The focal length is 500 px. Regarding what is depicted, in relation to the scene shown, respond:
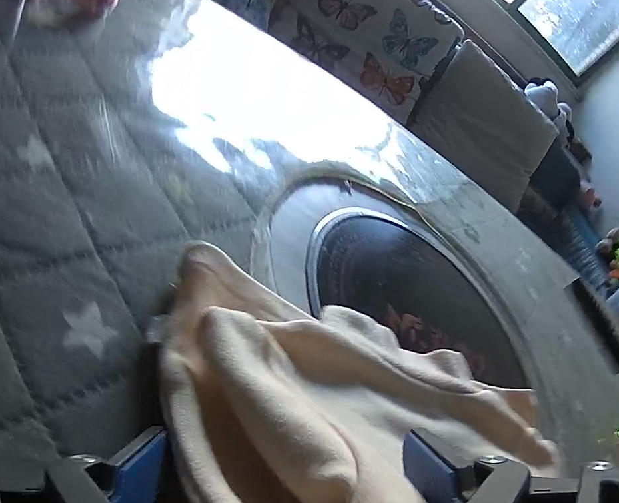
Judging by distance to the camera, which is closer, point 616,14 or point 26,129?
point 26,129

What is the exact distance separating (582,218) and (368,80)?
1229 mm

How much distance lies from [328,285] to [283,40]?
5.010 ft

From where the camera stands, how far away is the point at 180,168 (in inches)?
10.89

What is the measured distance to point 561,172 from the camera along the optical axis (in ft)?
6.892

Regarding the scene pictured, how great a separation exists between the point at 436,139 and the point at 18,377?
188.8 cm

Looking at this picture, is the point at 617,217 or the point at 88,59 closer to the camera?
the point at 88,59

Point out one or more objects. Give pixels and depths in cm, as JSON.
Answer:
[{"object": "table", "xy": [258, 114], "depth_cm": 38.3}]

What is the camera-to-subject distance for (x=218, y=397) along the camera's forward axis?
0.167 m

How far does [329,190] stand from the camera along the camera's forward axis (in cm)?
37.7

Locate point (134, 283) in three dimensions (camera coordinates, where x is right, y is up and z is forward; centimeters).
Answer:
(-7.6, -1.3, 20.5)

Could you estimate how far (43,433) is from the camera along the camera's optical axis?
13.9 cm

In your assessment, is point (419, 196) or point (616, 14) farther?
point (616, 14)

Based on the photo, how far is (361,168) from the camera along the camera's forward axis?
440 mm

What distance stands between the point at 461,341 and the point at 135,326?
10.09 inches

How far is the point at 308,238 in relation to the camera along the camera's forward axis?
1.035 feet

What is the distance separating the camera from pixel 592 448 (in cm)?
40.5

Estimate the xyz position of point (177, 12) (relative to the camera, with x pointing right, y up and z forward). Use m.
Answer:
(-0.123, 0.236, 0.429)
